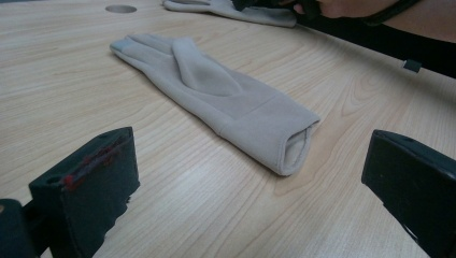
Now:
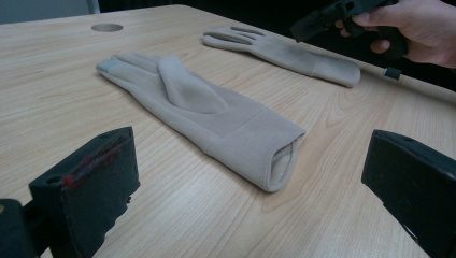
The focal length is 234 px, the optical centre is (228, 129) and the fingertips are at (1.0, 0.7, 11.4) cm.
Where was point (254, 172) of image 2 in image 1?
[267, 156]
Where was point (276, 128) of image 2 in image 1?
[291, 114]
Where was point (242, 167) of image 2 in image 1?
[255, 150]
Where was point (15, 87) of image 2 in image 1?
[31, 63]
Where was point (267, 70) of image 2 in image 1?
[282, 57]
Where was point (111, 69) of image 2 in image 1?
[125, 49]
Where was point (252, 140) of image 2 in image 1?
[266, 124]
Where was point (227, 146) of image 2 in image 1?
[240, 129]
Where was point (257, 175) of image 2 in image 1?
[270, 159]
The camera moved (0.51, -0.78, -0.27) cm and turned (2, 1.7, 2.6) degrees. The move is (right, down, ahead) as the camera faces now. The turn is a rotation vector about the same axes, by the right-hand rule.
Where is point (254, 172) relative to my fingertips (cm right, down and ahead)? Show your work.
In image 1: (267, 156)
Lens distortion: small
Without the rotation = (267, 156) rotated by (-2, -1.7, -2.6) degrees = (261, 163)
Shift in y = 163 − 172 = -9 px, too small to triangulate
Depth by eye ≈ 16.8 cm
Right of the camera = (x − centre x) × depth / focal length = (254 − 228) × 16.8 / 234 = 1.9 cm
Down from the camera = (y − centre y) × depth / focal length = (172 − 129) × 16.8 / 234 = 3.1 cm
From the fingertips = (right, down, depth) − fingertips = (1.9, 3.1, 16.8) − (1.0, 0.7, 11.4) = (0.9, 2.4, 5.4) cm
Would the fingertips close on that exact spot? no
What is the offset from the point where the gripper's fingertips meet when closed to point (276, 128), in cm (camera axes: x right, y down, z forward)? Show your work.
In image 1: (291, 114)
Lens distortion: small
Without the rotation = (291, 114) rotated by (-2, -1.7, -2.6) degrees = (283, 120)
Shift in y = 120 − 128 = -8 px, too small to triangulate
Depth by eye ≈ 21.3 cm
Right of the camera = (x − centre x) × depth / focal length = (276 − 228) × 21.3 / 234 = 4.4 cm
Down from the camera = (y − centre y) × depth / focal length = (128 − 129) × 21.3 / 234 = -0.1 cm
From the fingertips = (right, down, depth) − fingertips = (4.4, -0.1, 21.3) − (1.0, 0.7, 11.4) = (3.4, -0.8, 9.9) cm
Would the fingertips close on that exact spot? no
